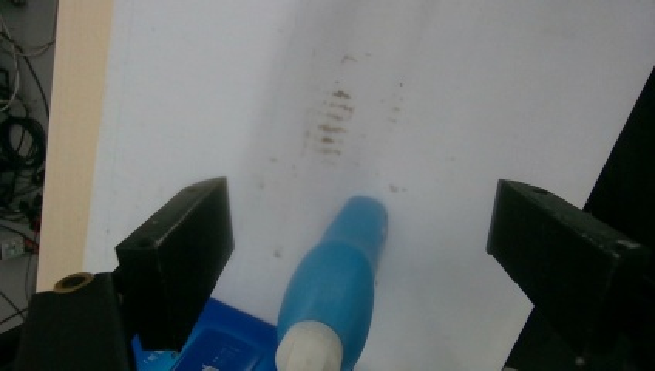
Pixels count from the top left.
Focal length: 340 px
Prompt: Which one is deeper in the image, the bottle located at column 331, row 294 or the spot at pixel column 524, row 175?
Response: spot at pixel column 524, row 175

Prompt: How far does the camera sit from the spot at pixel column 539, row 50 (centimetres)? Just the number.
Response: 28.1

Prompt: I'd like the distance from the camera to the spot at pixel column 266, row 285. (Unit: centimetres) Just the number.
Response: 37.4

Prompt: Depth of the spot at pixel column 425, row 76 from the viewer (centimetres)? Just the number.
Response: 30.2

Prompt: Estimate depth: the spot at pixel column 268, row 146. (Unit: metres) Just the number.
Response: 0.345

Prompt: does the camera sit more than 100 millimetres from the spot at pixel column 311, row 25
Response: Yes.

